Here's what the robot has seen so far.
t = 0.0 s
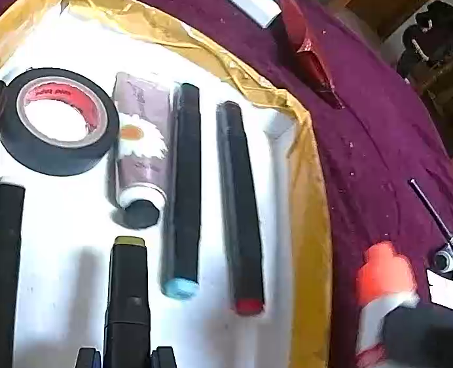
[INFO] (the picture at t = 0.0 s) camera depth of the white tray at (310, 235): 217 mm
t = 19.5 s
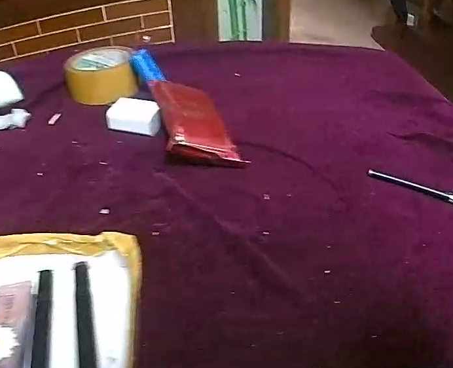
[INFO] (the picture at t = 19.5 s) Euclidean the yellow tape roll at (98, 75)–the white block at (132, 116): 102 mm
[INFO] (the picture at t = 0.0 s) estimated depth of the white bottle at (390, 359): 107 mm
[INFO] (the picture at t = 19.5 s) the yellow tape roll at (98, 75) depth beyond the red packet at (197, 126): 76 mm
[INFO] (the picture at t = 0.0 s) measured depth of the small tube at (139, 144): 197 mm
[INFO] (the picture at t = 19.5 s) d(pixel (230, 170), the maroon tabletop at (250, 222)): 79 mm
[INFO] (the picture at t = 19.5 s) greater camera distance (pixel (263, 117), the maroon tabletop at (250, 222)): pixel (263, 117)
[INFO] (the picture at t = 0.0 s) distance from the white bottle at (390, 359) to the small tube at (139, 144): 148 mm
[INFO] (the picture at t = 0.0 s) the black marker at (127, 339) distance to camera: 109 mm
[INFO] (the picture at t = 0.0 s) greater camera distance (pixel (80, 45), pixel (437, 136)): pixel (437, 136)
